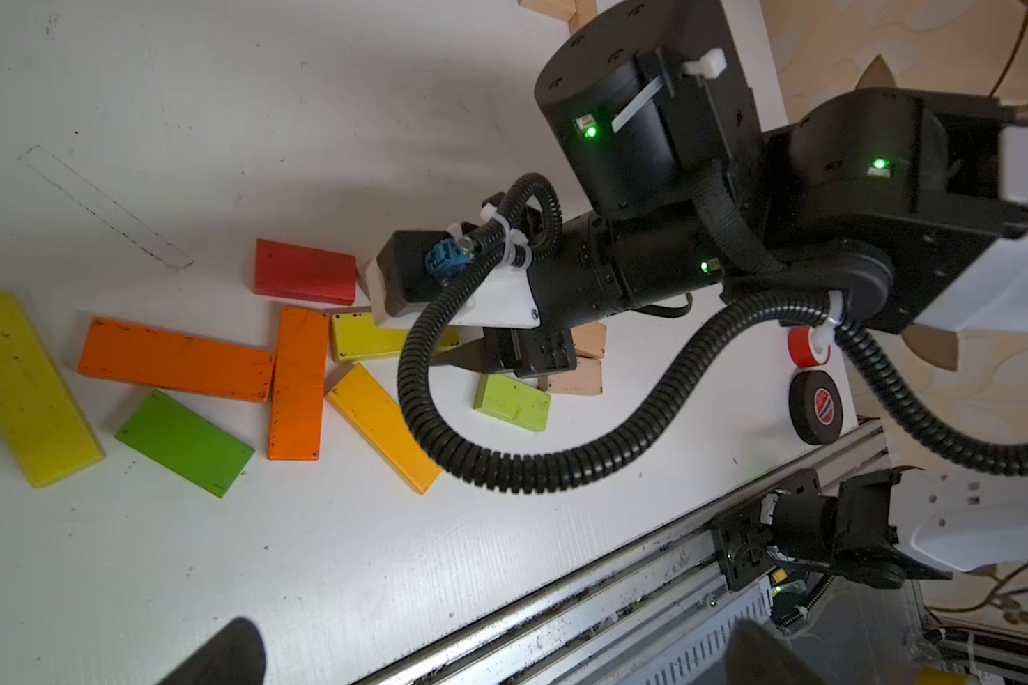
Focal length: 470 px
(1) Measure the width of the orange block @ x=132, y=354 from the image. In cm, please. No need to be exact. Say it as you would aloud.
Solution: three centimetres
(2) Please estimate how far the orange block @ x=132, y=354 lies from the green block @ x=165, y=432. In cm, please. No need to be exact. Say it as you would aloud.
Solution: four centimetres
